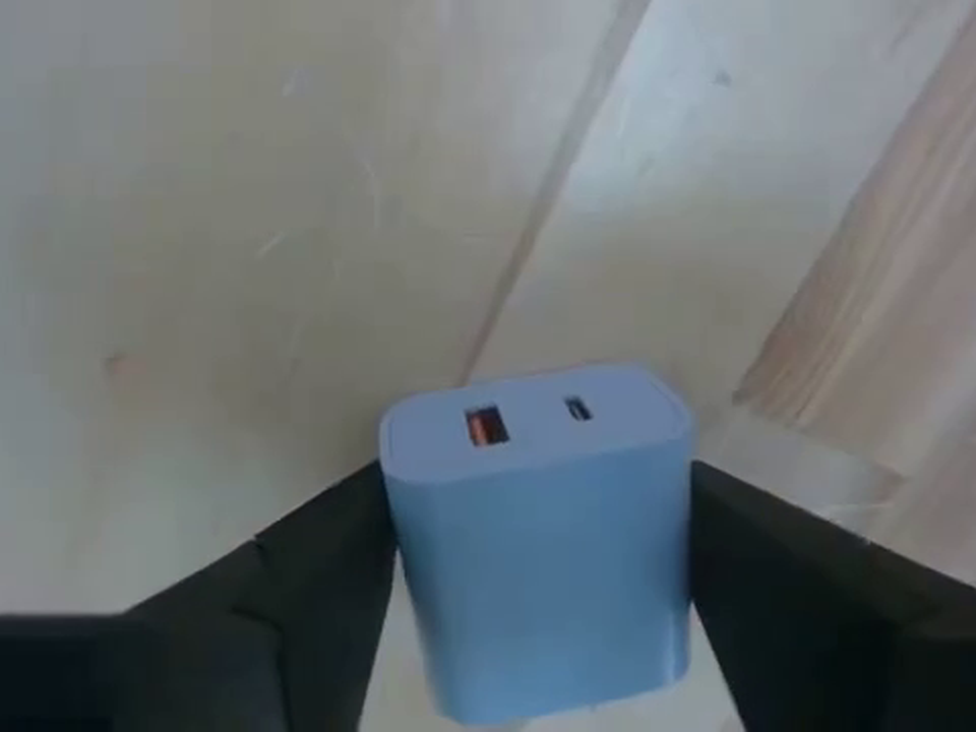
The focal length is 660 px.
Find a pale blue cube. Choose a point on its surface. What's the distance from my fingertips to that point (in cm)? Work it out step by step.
Where the fingertips would meet: pixel (536, 483), depth: about 10.9 cm
Pale blue cube: pixel (537, 533), depth: about 7.8 cm
Forward = object depth - fingertip depth = 7.8 - 10.9 = -3.1 cm
Right of the fingertips: about -0.3 cm
Down from the fingertips: about 0.1 cm
Distance = sqrt(forward^2 + right^2 + down^2) = sqrt((-3.1)^2 + (-0.3)^2 + 0.1^2) = 3.1 cm
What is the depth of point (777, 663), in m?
0.076
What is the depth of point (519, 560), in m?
0.079
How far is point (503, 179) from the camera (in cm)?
8.1
